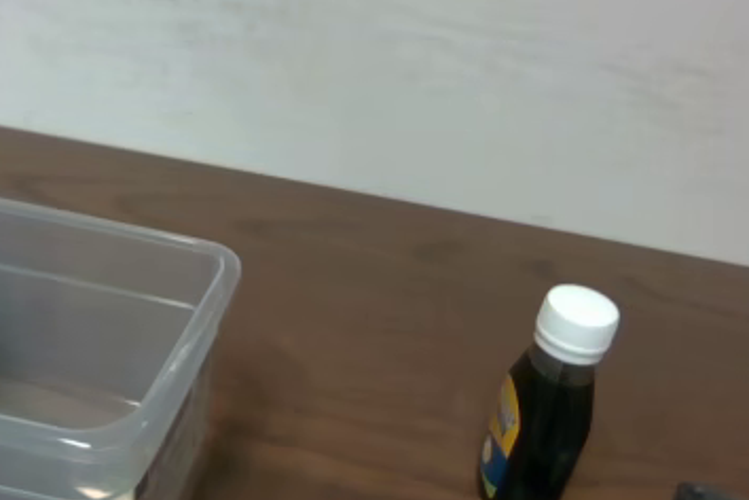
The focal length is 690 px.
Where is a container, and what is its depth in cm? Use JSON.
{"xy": [62, 306], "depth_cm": 32.7}
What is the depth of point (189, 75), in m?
0.581
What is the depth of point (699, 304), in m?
0.529
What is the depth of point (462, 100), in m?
0.557
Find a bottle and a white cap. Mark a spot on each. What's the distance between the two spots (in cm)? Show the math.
Bottle: at (542, 416), depth ≈ 28.8 cm
White cap: at (578, 316), depth ≈ 27.1 cm
Gap across the image ≈ 4.3 cm
Depth gap = 28.8 - 27.1 = 1.7 cm
Distance = sqrt(gap across the image^2 + depth gap^2) = sqrt(4.3^2 + 1.7^2) = 4.6 cm
